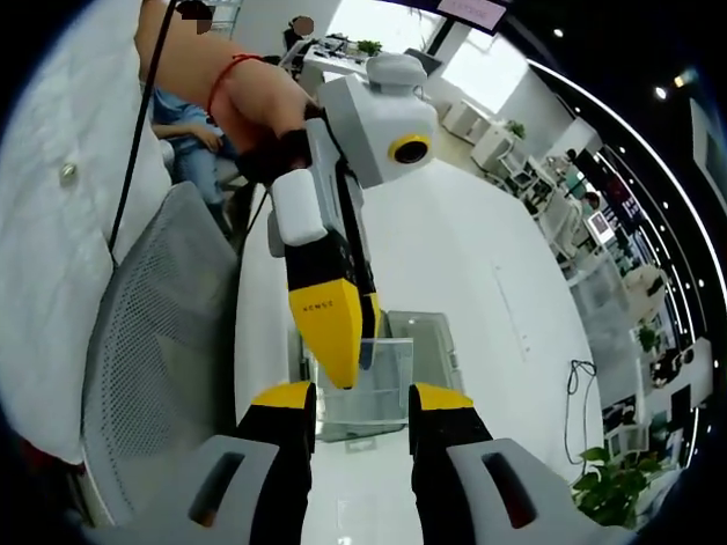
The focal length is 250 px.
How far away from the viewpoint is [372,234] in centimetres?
46.5

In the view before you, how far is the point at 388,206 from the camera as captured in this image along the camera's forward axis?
0.533 metres

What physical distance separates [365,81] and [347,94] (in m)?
0.021

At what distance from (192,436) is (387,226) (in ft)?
1.574

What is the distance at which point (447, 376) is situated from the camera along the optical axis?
1.090 feet

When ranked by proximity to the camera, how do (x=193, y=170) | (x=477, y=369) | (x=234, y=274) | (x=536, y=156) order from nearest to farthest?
(x=234, y=274) → (x=477, y=369) → (x=193, y=170) → (x=536, y=156)

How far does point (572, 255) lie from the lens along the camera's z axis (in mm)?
1447

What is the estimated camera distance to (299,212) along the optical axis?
0.335 ft

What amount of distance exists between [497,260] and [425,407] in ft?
2.082

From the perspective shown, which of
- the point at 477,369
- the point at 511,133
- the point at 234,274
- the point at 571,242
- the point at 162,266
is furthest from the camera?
the point at 511,133

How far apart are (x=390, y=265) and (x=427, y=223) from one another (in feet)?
0.615

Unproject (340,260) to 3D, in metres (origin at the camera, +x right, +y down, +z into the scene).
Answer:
(-0.010, -0.005, 0.107)

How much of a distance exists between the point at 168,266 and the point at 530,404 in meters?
0.672

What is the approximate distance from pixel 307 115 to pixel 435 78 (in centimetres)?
524.0

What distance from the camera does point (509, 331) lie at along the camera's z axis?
0.478 m

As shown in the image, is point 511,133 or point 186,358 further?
point 511,133

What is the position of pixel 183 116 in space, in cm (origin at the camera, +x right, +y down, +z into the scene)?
(-73.9, -64.8, 64.3)

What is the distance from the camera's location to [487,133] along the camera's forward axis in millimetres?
3150

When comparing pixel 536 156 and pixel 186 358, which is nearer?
pixel 186 358

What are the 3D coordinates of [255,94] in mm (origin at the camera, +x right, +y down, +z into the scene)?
(-69, -115, 115)

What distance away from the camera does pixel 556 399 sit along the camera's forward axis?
0.427 metres

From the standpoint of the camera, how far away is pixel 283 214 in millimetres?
102

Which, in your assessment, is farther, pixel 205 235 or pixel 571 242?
pixel 571 242
